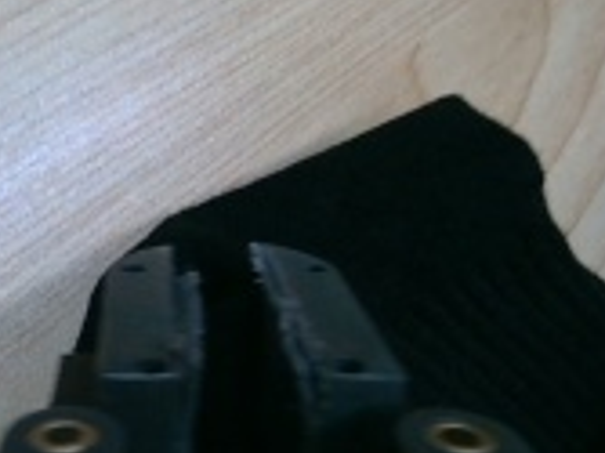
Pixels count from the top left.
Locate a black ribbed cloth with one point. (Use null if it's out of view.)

(458, 269)

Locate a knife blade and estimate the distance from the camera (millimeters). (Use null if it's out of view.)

null

